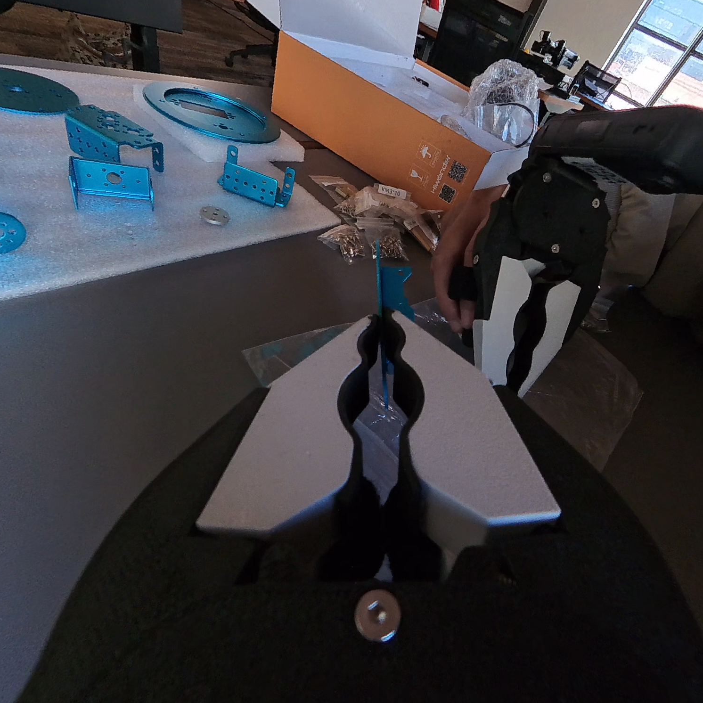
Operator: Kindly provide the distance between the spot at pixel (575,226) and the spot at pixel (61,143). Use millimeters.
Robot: around 370 mm
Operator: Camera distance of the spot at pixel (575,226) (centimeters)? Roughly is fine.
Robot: around 23 cm
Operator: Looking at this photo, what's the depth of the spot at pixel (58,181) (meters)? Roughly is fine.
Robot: around 0.27 m
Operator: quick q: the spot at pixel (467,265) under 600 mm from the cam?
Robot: yes
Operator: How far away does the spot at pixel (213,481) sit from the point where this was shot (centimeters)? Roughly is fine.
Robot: around 7 cm
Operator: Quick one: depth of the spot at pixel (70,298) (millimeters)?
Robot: around 218 mm
